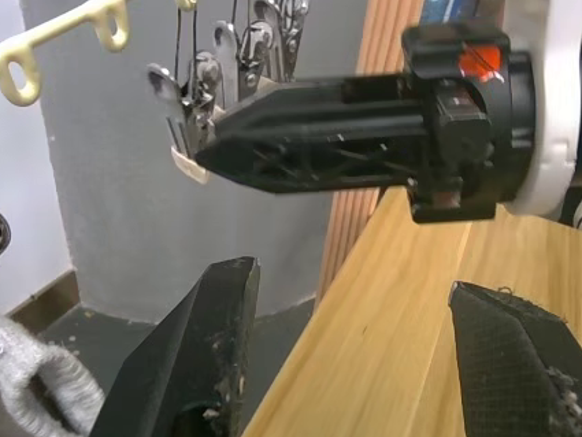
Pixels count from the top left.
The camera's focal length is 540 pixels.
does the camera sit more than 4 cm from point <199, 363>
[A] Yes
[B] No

A

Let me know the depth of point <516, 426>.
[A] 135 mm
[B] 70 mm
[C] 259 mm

B

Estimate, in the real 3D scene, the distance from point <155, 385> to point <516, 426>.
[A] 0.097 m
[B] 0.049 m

B

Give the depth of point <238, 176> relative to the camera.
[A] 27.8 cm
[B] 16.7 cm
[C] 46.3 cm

B

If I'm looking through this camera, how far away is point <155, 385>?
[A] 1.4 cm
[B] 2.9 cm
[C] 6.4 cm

C

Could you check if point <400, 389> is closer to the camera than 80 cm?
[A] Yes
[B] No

A

